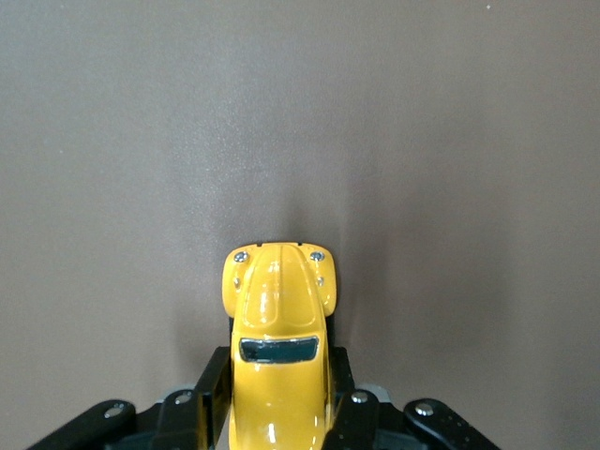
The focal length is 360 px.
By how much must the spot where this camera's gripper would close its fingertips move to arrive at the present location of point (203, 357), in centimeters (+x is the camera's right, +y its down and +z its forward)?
(-3.5, -0.3, 0.2)

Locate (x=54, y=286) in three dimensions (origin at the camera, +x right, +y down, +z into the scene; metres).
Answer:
(-0.113, 0.026, 0.164)

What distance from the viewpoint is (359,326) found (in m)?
0.165

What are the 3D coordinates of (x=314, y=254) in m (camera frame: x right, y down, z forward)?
(0.005, 0.010, 0.149)

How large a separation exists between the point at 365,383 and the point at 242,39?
6.29 inches

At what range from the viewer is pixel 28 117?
0.525 ft

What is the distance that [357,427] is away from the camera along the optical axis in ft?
0.316

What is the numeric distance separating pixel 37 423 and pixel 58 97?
0.150m

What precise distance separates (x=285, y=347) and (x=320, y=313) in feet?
0.061

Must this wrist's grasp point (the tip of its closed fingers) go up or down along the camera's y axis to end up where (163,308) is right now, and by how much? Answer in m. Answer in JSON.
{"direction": "up", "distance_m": 0.026}

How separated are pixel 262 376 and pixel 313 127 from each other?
0.342ft

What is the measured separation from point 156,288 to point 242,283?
0.150ft

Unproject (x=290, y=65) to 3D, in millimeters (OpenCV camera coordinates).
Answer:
(-6, -72, 158)

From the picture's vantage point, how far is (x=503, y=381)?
0.165 m

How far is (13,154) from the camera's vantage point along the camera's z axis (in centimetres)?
16.1

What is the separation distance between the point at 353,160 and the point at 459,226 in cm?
5.6

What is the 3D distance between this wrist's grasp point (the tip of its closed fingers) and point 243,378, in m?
0.034

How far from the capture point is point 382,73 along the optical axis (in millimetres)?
158

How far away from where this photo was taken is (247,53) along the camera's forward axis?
0.518ft

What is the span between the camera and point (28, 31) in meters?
0.158

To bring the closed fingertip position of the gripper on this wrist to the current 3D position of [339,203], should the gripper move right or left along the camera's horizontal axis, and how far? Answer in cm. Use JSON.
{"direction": "right", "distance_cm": 2.7}

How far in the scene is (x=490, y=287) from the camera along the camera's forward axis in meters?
0.163
